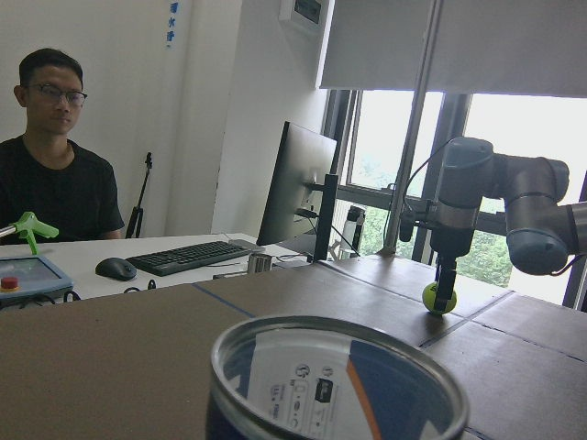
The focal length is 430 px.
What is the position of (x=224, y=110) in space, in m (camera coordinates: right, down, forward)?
(-0.393, -0.633, 2.408)

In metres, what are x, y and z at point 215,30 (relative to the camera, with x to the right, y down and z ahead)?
(-0.446, -1.087, 2.415)

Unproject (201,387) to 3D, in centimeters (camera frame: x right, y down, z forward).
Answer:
(-10.4, 18.5, 47.8)

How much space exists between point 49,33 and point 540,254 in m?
2.522

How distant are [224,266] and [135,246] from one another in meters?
0.312

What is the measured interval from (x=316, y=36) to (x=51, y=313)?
2.662 meters

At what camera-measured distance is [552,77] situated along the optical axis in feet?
6.918

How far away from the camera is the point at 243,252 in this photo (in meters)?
1.477

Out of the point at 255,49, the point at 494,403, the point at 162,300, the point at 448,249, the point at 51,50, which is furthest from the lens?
the point at 255,49

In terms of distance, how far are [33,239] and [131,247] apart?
0.302 meters

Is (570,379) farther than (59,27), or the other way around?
(59,27)

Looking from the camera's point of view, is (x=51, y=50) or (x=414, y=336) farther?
(x=51, y=50)

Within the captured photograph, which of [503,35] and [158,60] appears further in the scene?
[158,60]

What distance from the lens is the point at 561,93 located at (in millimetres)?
2091

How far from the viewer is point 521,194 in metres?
0.705

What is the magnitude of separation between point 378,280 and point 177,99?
77.57 inches

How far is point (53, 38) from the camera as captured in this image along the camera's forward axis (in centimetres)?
225.4

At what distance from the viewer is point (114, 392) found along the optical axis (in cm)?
44.1

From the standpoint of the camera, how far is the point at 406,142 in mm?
1353

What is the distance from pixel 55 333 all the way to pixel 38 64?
1.026 m

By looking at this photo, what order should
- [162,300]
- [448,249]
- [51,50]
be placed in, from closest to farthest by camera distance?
[162,300] → [448,249] → [51,50]

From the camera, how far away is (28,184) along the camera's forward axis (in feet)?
4.336

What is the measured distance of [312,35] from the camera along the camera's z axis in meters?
2.783
